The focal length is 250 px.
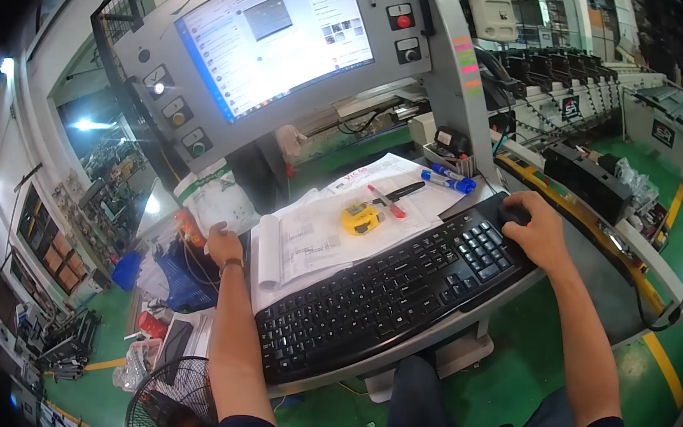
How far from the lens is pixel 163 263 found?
31.73 inches

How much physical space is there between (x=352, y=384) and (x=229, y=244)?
1158mm

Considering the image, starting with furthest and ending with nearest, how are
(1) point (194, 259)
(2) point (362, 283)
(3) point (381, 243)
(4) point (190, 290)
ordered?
(4) point (190, 290), (1) point (194, 259), (3) point (381, 243), (2) point (362, 283)

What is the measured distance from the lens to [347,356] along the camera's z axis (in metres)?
0.315

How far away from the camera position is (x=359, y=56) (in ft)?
1.522

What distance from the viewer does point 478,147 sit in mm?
512

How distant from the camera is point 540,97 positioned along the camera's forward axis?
1597mm

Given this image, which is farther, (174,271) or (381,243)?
(174,271)

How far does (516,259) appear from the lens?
1.039 ft

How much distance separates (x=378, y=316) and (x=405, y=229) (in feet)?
0.544

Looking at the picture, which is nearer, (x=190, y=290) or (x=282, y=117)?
(x=282, y=117)

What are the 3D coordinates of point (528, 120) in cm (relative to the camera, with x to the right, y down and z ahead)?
(165.8, -87.3, 170.9)

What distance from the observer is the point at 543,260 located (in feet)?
0.890

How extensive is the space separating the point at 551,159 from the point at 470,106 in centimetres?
68.2

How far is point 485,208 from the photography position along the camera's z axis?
16.72 inches

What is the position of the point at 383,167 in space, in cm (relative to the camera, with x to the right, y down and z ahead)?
(11.1, -12.3, 65.9)

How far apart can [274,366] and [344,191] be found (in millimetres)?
417

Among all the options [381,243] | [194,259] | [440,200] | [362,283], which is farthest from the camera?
[194,259]

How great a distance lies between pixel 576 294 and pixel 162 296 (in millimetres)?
1318

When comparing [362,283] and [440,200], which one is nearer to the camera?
[362,283]

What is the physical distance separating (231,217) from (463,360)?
1178mm

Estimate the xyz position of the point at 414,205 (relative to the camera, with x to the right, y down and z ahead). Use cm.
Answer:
(14.2, -1.7, 47.9)

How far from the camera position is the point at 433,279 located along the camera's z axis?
348 millimetres
